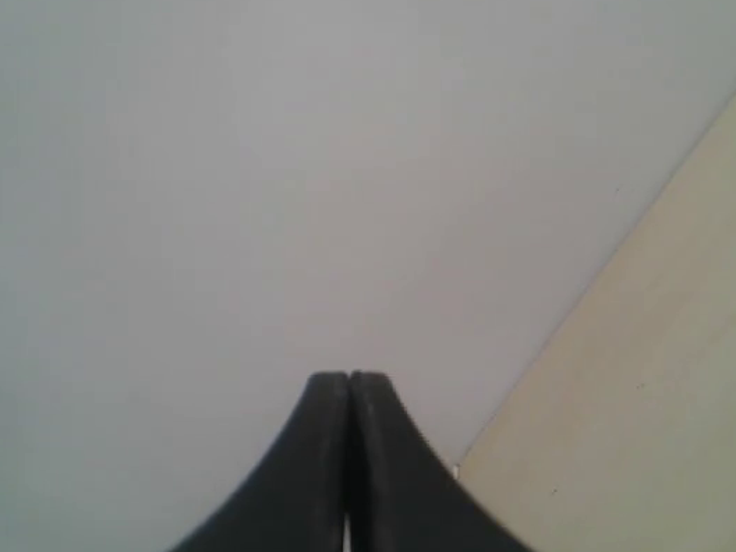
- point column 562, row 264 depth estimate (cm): 67.3
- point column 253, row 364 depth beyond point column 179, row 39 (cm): 11.9
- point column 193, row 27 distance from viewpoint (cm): 58.1
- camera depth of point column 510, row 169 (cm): 63.2
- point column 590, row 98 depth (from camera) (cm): 60.5
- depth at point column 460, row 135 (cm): 61.8
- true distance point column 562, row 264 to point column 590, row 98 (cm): 16.0
